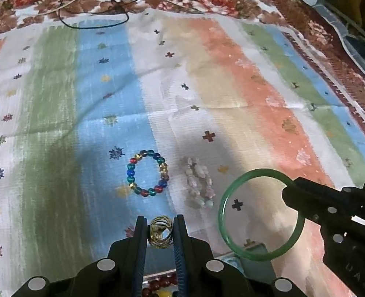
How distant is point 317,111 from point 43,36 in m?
0.716

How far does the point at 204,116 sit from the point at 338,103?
491 millimetres

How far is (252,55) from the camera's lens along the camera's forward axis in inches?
22.13

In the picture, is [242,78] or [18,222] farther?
[242,78]

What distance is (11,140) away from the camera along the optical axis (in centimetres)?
27.6

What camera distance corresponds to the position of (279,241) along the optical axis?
274mm

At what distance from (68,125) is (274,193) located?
0.335m

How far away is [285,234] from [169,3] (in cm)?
73.7

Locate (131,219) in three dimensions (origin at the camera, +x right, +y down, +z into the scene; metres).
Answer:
(-0.061, 0.087, 0.260)

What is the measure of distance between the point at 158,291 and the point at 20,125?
1.059 ft

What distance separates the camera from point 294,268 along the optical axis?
25.3cm

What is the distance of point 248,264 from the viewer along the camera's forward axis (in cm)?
22.4

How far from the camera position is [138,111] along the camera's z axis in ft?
1.169

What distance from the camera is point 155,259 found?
238 mm

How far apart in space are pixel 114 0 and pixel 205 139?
58.9 centimetres

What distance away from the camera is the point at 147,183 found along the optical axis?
0.292m

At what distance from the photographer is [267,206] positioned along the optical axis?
30.3 cm

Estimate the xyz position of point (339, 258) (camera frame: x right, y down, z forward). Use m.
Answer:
(0.086, 0.055, 0.087)

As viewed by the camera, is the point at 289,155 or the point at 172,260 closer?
the point at 172,260

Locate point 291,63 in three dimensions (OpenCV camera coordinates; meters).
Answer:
(0.342, -0.269, 0.608)

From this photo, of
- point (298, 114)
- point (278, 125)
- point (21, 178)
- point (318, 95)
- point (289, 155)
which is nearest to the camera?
point (21, 178)

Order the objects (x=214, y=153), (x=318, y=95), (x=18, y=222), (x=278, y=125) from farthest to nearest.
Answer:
(x=318, y=95) → (x=278, y=125) → (x=214, y=153) → (x=18, y=222)

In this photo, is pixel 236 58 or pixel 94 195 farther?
pixel 236 58
